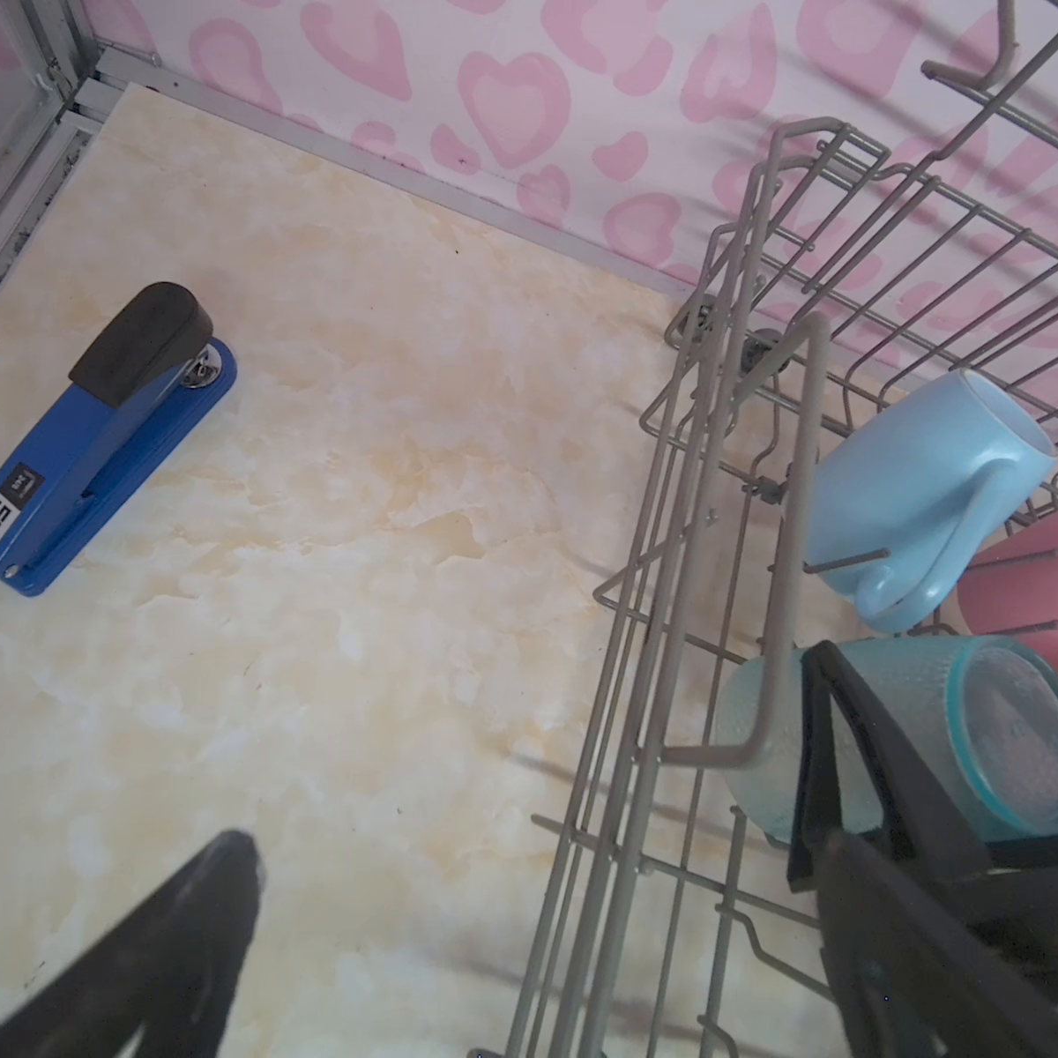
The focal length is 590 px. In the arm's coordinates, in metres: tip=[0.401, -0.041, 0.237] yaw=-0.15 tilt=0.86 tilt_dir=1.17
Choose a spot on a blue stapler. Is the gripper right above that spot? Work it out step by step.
Blue stapler: at (92, 450)
Where the gripper would land: (398, 803)
Offset right in the picture ≈ -0.151 m
Offset up in the picture ≈ 0.143 m
Picture right, in the arm's axes = (cos(yaw), sin(yaw)) = (cos(-0.15), sin(-0.15)) = (0.989, -0.149)
Picture up, in the arm's axes = (-sin(yaw), cos(yaw)) = (0.149, 0.989)
Move = offset right × picture right + offset up × picture up = -0.151 × (0.989, -0.149) + 0.143 × (0.149, 0.989) = (-0.128, 0.164) m
Goal = tip + move = (0.401, -0.041) + (-0.128, 0.164) = (0.273, 0.123) m
Length of the move = √((-0.128)² + 0.164²) = 0.208 m
Lined up (within 0.02 m)? 0.208 ≥ 0.02, so no
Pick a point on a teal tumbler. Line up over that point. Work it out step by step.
Teal tumbler: at (909, 700)
Where the gripper would land: (398, 803)
Offset right in the picture ≈ 0.155 m
Offset up in the picture ≈ 0.034 m
Picture right, in the arm's axes = (cos(yaw), sin(yaw)) = (cos(-0.15), sin(-0.15)) = (0.989, -0.149)
Picture up, in the arm's axes = (-sin(yaw), cos(yaw)) = (0.149, 0.989)
Move = offset right × picture right + offset up × picture up = 0.155 × (0.989, -0.149) + 0.034 × (0.149, 0.989) = (0.158, 0.011) m
Goal = tip + move = (0.401, -0.041) + (0.158, 0.011) = (0.559, -0.030) m
Length of the move = √(0.158² + 0.011²) = 0.158 m
Lined up already (within 0.02 m)? 0.158 ≥ 0.02, so no
